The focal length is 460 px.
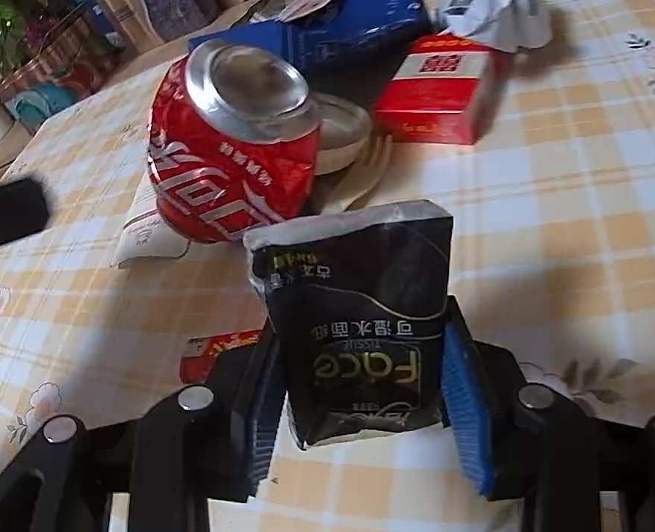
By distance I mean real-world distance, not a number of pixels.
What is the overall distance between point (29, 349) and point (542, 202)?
0.346 m

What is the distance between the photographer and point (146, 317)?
0.254 metres

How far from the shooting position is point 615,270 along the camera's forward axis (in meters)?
0.157

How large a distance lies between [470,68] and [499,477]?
0.757ft

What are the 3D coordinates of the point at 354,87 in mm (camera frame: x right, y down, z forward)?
(18, -128, 314)

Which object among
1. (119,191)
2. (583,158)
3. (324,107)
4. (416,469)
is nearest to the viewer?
(416,469)

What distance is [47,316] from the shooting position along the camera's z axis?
0.990ft

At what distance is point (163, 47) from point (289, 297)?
82.1 centimetres

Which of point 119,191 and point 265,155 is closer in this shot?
point 265,155

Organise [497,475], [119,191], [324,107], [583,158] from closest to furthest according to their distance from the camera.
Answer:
1. [497,475]
2. [583,158]
3. [324,107]
4. [119,191]

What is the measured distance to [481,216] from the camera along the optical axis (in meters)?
0.203

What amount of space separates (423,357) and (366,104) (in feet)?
0.740

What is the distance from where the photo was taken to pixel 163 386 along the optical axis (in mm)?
218

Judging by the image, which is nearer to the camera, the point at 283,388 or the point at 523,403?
the point at 523,403

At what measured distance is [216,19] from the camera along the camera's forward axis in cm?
72.7

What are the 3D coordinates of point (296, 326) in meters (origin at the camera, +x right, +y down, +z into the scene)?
(-0.007, 0.014, 0.110)

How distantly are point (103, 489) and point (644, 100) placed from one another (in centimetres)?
28.2

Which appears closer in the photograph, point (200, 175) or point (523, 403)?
point (523, 403)

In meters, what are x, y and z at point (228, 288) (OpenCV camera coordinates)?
(-0.052, 0.013, 0.242)

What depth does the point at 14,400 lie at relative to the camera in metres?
0.260

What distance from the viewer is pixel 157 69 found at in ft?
1.837

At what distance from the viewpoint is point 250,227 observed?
0.733 feet

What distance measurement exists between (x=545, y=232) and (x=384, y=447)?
11.2cm
